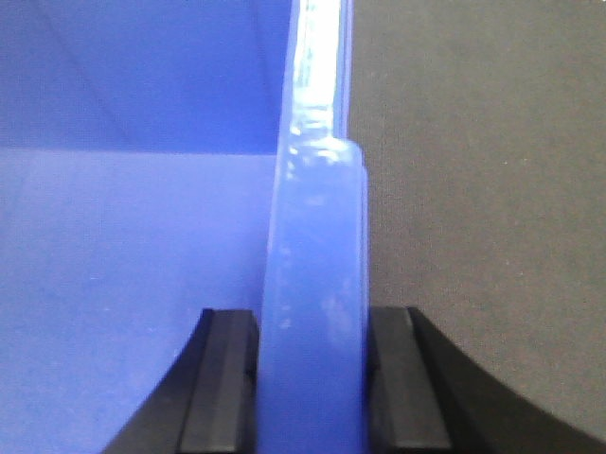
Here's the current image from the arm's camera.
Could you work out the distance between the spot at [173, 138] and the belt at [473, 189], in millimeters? 301 millimeters
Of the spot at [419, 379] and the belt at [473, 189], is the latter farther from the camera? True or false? true
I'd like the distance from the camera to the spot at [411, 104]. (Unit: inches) 21 inches
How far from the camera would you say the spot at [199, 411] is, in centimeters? 8 centimeters
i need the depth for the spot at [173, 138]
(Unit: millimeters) 320 millimeters
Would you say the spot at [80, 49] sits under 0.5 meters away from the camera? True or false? true
